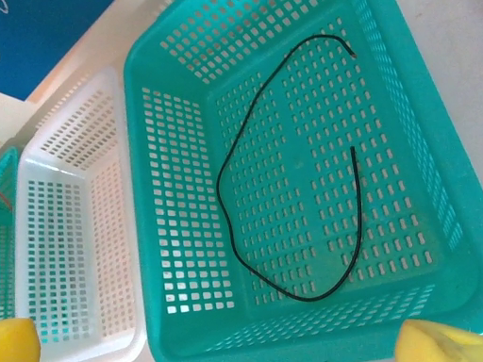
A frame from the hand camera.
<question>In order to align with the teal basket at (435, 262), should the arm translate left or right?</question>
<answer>right</answer>
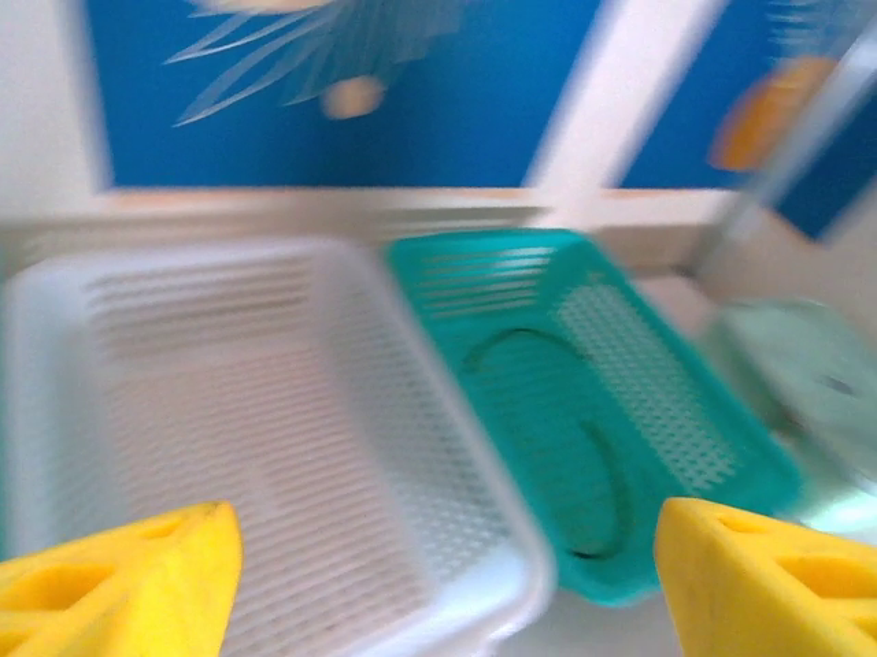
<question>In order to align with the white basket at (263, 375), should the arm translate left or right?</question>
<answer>left</answer>
